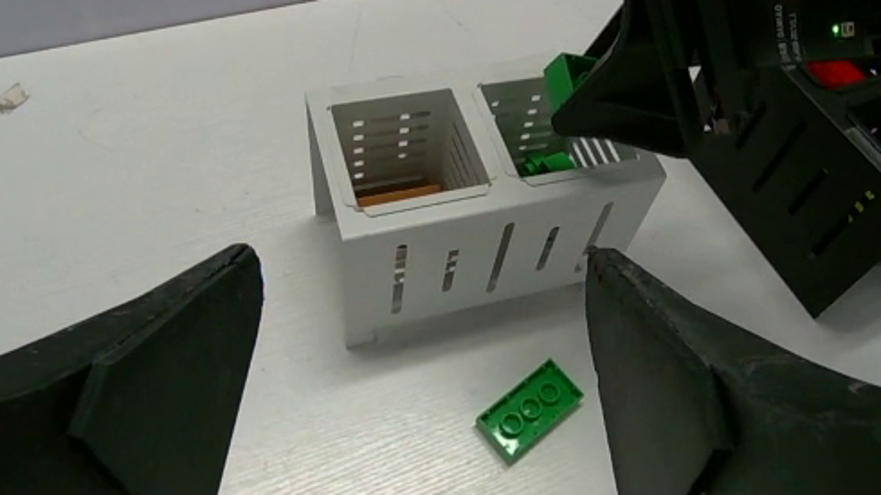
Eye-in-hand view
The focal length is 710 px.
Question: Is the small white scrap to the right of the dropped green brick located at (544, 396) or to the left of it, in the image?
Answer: left

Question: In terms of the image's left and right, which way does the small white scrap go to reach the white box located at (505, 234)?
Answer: right

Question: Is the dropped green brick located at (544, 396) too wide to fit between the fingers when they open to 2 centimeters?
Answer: yes

